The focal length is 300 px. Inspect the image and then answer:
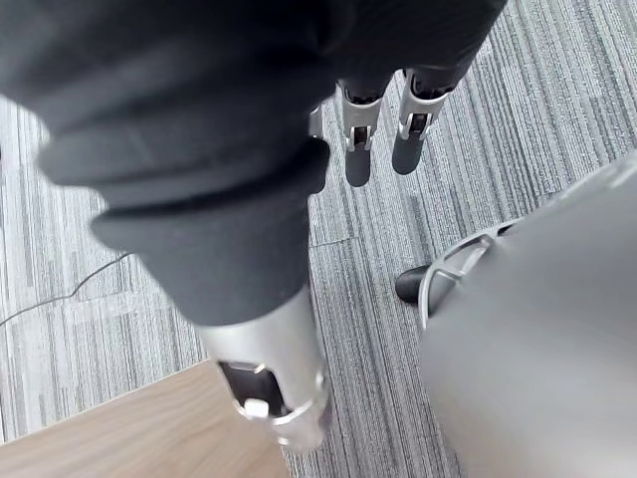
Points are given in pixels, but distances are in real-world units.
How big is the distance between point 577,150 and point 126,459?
800 millimetres

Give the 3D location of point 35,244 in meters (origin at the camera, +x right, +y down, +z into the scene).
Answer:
(-0.842, -0.019, 0.931)

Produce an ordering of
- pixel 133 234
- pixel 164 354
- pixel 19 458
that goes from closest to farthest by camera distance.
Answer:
pixel 133 234 → pixel 19 458 → pixel 164 354

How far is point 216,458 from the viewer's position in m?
0.466

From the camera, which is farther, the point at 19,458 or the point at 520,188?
the point at 520,188

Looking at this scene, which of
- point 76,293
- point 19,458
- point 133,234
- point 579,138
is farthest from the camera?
point 76,293

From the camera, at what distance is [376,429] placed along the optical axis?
58.9 cm

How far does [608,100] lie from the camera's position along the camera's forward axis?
49.9 centimetres

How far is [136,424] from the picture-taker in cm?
37.8

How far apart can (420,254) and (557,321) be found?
1.449ft

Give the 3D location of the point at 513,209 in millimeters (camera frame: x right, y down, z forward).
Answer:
(360, -72, 534)

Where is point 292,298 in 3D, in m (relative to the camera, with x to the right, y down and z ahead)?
(-0.005, 0.014, 0.092)

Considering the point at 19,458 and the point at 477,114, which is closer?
the point at 19,458

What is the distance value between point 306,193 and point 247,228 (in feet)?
0.052

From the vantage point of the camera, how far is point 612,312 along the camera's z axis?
0.128 meters

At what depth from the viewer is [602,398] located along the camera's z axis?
0.121 m

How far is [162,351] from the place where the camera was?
0.757 metres

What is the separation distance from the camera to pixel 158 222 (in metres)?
0.065

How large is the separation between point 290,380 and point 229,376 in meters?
0.021

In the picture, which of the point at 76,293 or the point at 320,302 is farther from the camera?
the point at 76,293

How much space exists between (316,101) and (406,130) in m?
0.124

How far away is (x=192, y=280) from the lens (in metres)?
0.077

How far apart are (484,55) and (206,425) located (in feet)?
2.646
